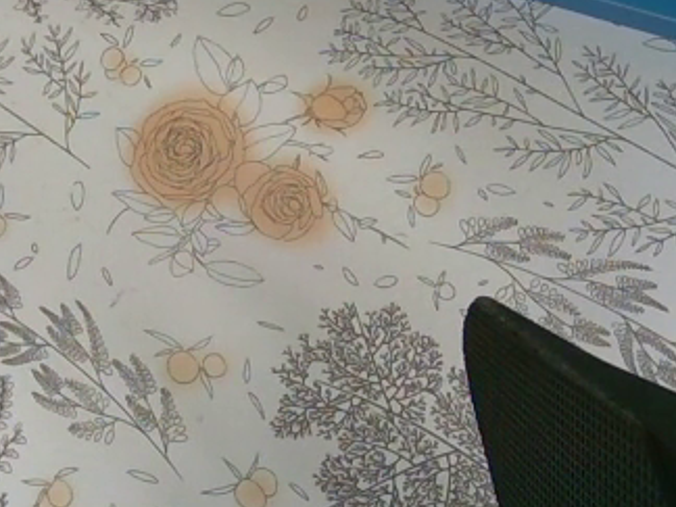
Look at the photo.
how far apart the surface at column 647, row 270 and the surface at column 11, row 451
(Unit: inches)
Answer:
8.8 inches
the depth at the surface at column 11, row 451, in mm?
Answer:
277 millimetres
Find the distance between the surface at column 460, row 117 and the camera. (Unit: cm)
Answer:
29.2 centimetres
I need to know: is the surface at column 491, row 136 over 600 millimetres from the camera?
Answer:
no
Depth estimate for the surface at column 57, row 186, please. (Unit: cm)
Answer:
29.4 centimetres
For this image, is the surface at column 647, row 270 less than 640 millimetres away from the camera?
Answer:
yes
